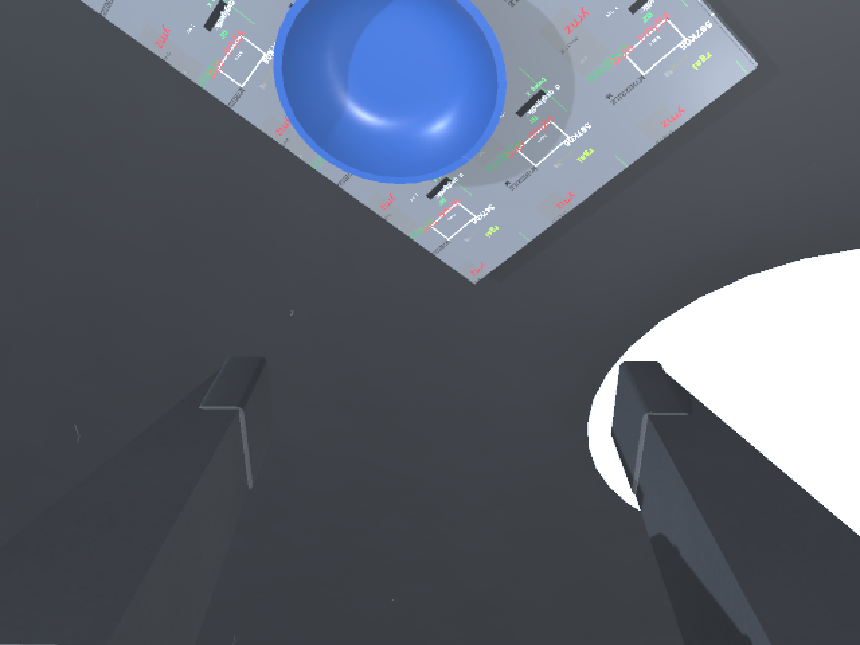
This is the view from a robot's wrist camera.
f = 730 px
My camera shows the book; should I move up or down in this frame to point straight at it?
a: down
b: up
b

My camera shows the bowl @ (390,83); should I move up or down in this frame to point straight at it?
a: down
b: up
b

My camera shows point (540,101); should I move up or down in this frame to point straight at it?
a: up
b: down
a

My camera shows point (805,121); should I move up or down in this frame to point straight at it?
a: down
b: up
b

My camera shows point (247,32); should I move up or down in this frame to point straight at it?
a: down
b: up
b

